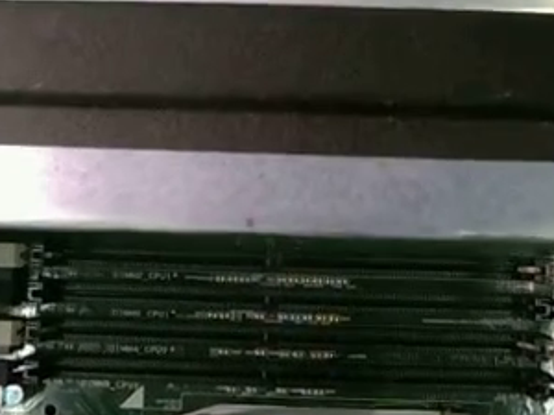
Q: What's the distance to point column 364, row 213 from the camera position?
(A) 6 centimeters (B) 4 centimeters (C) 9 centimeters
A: (A)
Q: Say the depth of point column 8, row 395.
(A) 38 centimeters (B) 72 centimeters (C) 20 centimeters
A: (C)
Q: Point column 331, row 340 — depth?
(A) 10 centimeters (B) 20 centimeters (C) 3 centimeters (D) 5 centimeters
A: (B)
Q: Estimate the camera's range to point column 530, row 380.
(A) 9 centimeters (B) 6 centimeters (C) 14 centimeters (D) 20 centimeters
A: (D)
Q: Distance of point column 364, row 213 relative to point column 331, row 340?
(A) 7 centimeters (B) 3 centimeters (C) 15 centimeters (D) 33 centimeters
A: (C)
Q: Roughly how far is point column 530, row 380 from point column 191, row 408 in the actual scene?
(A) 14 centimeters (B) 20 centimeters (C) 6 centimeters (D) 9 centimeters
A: (D)
